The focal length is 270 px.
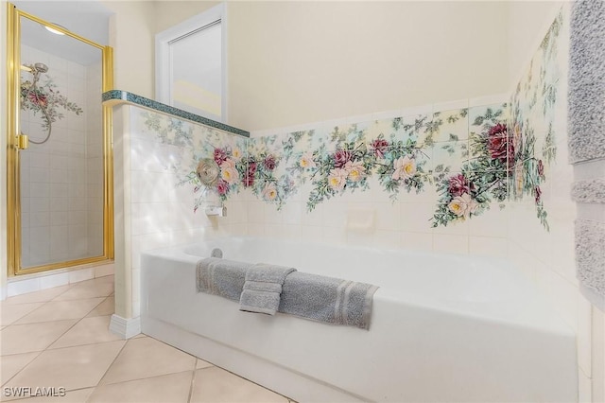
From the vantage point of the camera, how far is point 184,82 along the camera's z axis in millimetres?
3340

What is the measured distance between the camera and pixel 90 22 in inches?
100

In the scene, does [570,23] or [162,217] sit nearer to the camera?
[570,23]

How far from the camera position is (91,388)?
1.08 metres

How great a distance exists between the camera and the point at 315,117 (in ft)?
6.44

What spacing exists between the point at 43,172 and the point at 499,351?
11.1 ft

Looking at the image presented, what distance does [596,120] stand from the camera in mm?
491

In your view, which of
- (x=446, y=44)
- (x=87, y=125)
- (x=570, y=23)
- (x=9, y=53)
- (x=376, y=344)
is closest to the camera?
(x=570, y=23)

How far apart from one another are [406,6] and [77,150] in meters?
3.18

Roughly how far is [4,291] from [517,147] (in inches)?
137

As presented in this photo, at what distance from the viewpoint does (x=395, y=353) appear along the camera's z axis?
819 mm

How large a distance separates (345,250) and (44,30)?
320cm

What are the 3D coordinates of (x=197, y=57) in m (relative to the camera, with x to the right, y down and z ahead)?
(-1.20, -1.64, 3.04)

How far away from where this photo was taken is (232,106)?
2350 millimetres

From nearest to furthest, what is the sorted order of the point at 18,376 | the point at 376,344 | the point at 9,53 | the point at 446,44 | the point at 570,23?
the point at 570,23
the point at 376,344
the point at 18,376
the point at 446,44
the point at 9,53

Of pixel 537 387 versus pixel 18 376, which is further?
pixel 18 376

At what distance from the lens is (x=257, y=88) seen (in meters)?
2.22

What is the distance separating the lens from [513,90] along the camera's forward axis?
1317 mm

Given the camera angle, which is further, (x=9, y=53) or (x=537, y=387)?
(x=9, y=53)

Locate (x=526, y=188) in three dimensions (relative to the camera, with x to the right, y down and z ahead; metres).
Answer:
(0.94, -0.05, 1.12)

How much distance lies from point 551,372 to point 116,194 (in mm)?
1897

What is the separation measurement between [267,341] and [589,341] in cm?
95

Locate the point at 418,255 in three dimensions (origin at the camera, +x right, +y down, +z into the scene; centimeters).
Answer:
(68, 32, 156)
